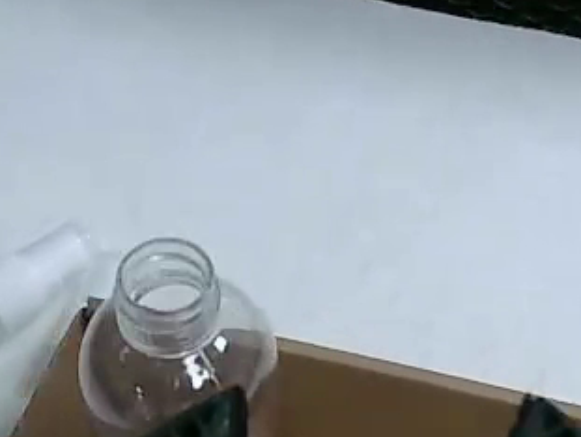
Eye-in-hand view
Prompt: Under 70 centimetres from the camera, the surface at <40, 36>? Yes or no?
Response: yes

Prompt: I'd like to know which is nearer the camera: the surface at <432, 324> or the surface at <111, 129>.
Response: surface at <432, 324>

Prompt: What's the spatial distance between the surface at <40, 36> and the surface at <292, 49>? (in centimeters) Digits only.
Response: 11.7

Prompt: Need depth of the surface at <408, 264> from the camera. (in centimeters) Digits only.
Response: 31.8

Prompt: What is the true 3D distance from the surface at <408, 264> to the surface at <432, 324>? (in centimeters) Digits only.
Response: 2.9

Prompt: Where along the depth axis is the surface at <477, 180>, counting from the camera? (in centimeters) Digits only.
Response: 34.7

